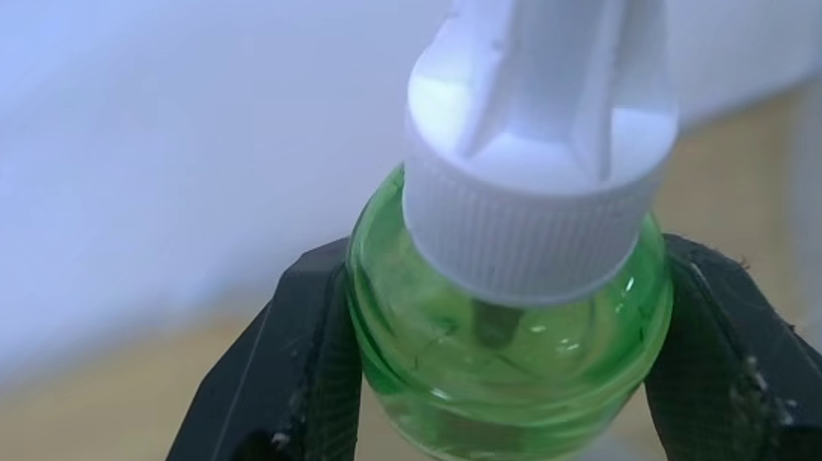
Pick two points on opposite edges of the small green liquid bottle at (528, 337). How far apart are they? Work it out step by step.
Physical size: about 3.7 cm
Endpoints: (350, 303), (654, 361)
Size in the image = sqrt((654 - 350)^2 + (361 - 303)^2) = 309 px
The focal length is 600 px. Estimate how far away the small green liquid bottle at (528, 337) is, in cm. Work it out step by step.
Distance from the camera = focal length * physical size / size in the image = 600 * 3.7 / 309 = 7.2 cm
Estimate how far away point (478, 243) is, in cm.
5.8
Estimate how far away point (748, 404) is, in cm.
6.1
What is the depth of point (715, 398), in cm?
6.6
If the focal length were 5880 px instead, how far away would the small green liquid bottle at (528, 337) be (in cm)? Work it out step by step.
Distance from the camera = focal length * physical size / size in the image = 5880 * 3.7 / 309 = 70.4 cm
